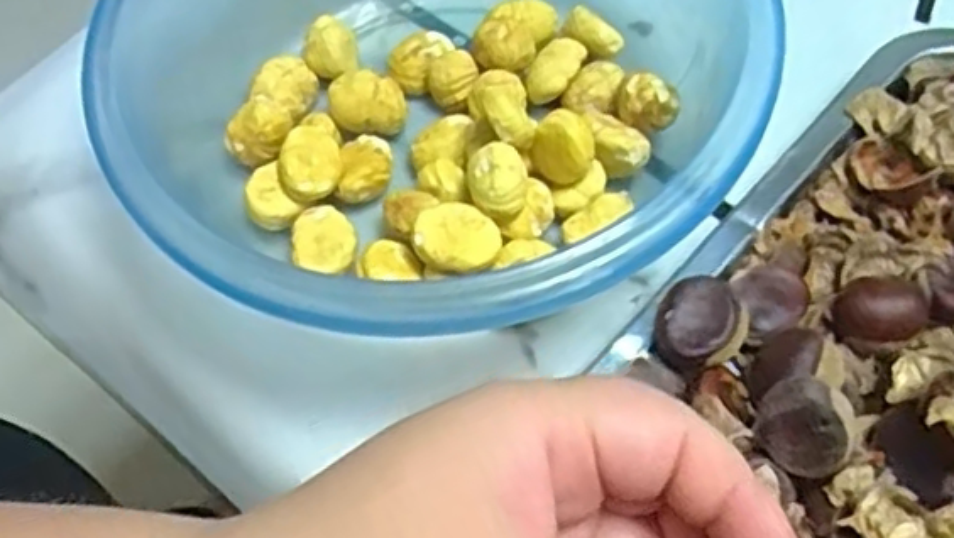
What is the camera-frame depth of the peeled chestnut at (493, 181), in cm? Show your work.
Edge pixels: (499, 141), (499, 221)
True size across the view ≈ 2.7 cm
Size in pixels = 221 − 141 = 80 px
Focal length ≈ 940 px
Depth = focal length × true size ÷ size in pixels = 940 × 2.7 ÷ 80 = 31.7 cm
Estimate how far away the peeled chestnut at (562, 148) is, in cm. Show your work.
Edge pixels: (562, 108), (562, 187)
True size across the view ≈ 2.8 cm
Size in pixels = 187 − 108 = 79 px
Depth = focal length × true size ÷ size in pixels = 940 × 2.8 ÷ 79 = 33.3 cm
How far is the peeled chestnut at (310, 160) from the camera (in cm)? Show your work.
Edge pixels: (310, 125), (310, 203)
True size across the view ≈ 2.9 cm
Size in pixels = 203 − 125 = 78 px
Depth = focal length × true size ÷ size in pixels = 940 × 2.9 ÷ 78 = 34.9 cm
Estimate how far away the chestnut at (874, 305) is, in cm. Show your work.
Edge pixels: (831, 310), (928, 310)
True size across the view ≈ 3.1 cm
Size in pixels = 928 − 831 = 97 px
Depth = focal length × true size ÷ size in pixels = 940 × 3.1 ÷ 97 = 30.0 cm
